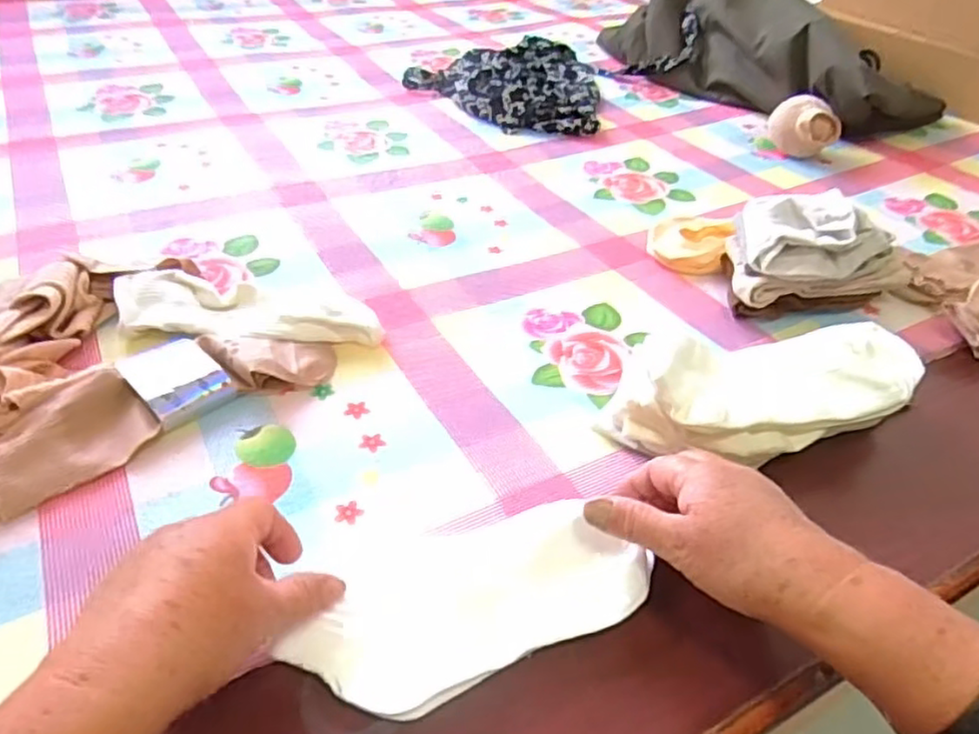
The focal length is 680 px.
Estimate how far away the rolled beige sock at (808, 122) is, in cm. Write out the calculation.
Edge pixels: (774, 145), (830, 106)
Real size ≈ 8.6 cm
Size in pixels = √((830 − 774)² + (145 − 106)²) = 68 px
Depth = focal length × real size ÷ size in pixels = 680 × 8.6 ÷ 68 = 86.0 cm
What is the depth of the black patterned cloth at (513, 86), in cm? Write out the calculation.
Edge pixels: (403, 74), (600, 90)
Real size ≈ 29.6 cm
Size in pixels = √((600 − 403)² + (90 − 74)²) = 198 px
Depth = focal length × real size ÷ size in pixels = 680 × 29.6 ÷ 198 = 101.7 cm
